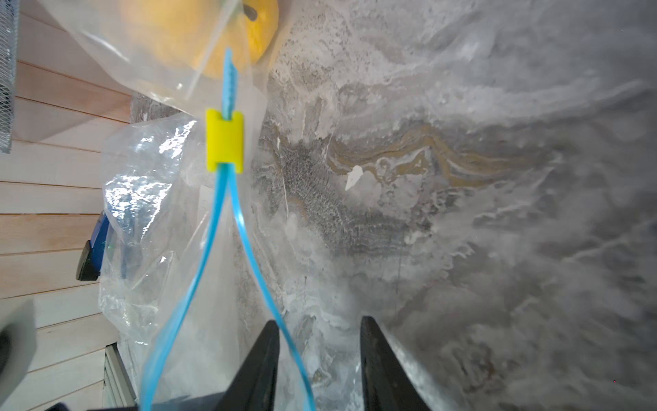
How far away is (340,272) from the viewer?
0.121 meters

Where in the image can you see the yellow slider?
(225, 140)

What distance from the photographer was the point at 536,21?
7.4cm

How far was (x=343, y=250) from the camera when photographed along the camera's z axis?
0.120 meters

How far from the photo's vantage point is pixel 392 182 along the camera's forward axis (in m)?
0.104

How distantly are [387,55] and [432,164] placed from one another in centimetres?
5.3

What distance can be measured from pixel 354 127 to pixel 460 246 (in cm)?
6.9

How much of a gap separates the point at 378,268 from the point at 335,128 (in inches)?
2.80

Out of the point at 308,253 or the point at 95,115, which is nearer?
the point at 308,253

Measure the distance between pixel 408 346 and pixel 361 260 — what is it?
39 mm

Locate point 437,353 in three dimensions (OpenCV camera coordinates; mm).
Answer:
(48, 56, 91)

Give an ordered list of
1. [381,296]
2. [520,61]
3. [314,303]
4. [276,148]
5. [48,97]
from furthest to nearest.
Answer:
[48,97] > [276,148] > [314,303] > [381,296] > [520,61]

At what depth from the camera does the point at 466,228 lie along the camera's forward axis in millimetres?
85

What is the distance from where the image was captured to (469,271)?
0.085 meters

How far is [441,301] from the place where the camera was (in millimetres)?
90

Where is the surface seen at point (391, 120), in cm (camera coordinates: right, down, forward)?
(3.5, -3.5, 10.4)

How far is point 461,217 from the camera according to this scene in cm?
8.6

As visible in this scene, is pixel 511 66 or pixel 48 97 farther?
pixel 48 97
